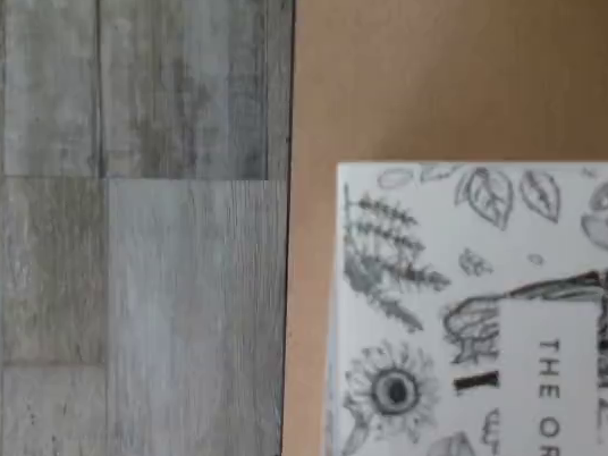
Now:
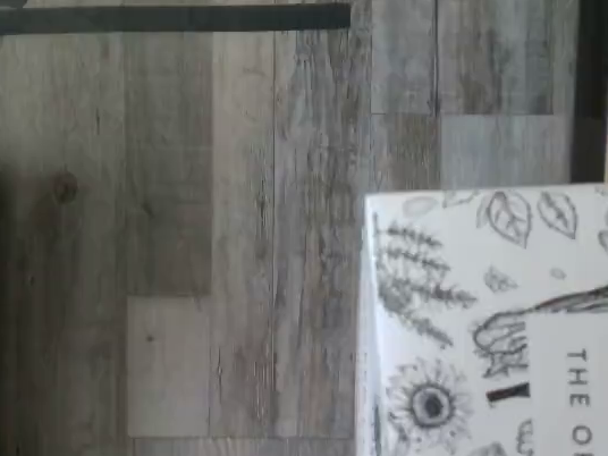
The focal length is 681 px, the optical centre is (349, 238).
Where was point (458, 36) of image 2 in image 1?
[131, 68]
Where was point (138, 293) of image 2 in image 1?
out of view
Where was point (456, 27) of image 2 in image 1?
[128, 55]
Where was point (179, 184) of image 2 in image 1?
out of view
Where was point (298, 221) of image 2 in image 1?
out of view
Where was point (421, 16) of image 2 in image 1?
[76, 38]
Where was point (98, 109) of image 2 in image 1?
out of view
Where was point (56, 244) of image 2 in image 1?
out of view
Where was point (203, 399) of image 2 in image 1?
out of view
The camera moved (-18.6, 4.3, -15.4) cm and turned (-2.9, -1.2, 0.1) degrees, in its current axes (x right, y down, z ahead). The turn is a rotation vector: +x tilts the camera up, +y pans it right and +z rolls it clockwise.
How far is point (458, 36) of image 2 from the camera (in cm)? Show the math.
Match in image 1: (131, 68)
Lens distortion: small
Corrected for the turn = (131, 68) rotated by (2.9, 1.2, -0.1) degrees = (143, 32)
Parallax in x = 143 - 458 = -315 px
Pixels from centre = 143 - 349 = -206 px
Depth = (focal length * move right - pixels from centre * move ahead) / parallax = (681 * (-18.6) - (-206) * (-15.4)) / (-315) = (-12666.6 - 3172.4) / (-315) = -15839 / (-315) = 50.3 cm
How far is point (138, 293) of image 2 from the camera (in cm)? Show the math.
Match in image 1: out of view, so can't triangulate
Depth ≈ 51.9 cm
